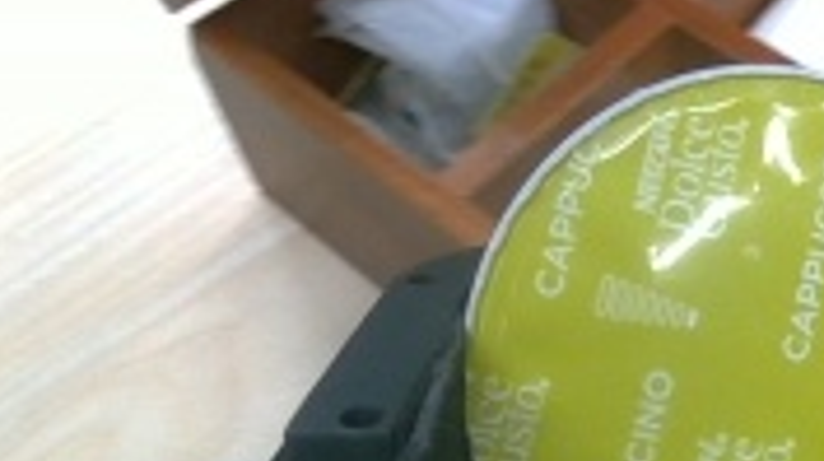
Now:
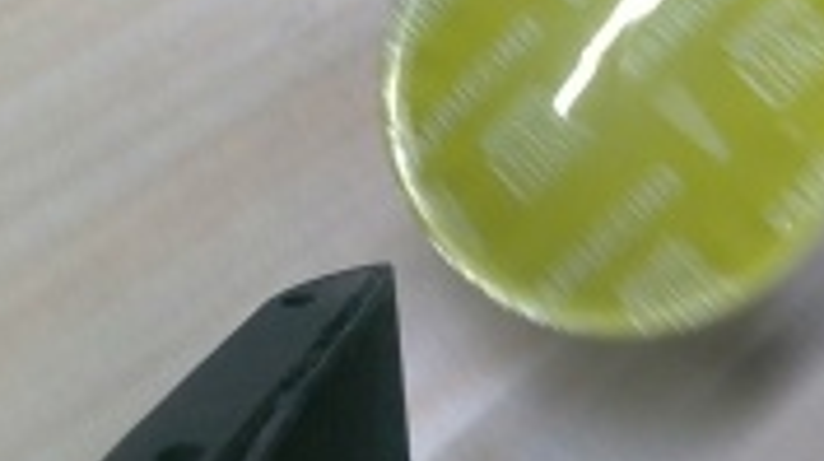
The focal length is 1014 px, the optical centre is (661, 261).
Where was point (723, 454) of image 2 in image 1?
out of view
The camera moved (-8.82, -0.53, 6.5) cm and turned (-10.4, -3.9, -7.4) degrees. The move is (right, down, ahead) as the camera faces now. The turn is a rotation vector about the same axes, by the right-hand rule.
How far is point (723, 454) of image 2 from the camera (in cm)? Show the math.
Same point in image 1: out of view, so can't triangulate
Depth by eye ≈ 13.1 cm
